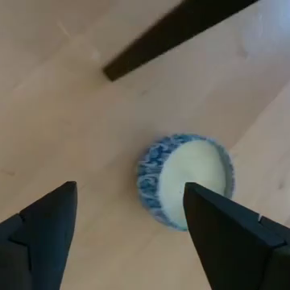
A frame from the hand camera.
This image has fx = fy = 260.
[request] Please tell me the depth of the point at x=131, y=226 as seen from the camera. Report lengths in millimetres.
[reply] It's roughly 184 millimetres from the lens.
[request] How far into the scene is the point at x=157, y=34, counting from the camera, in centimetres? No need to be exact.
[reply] I'd estimate 12 centimetres.
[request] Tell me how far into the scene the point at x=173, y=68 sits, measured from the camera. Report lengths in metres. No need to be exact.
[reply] Somewhere near 0.20 metres.
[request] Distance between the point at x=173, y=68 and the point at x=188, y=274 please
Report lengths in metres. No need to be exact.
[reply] Roughly 0.16 metres.
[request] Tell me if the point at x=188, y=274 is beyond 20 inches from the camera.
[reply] No
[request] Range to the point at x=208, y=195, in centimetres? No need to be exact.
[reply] 9 centimetres.
